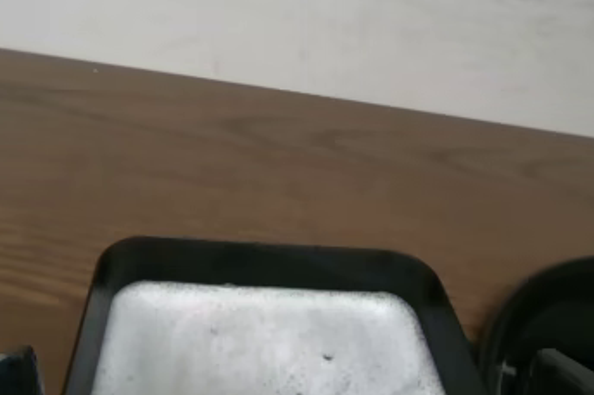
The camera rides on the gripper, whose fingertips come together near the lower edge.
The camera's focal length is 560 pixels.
Is the small rectangular dark-rimmed tray at (280,344) positioned less than 0.35 m from the arm's fingertips? -> yes
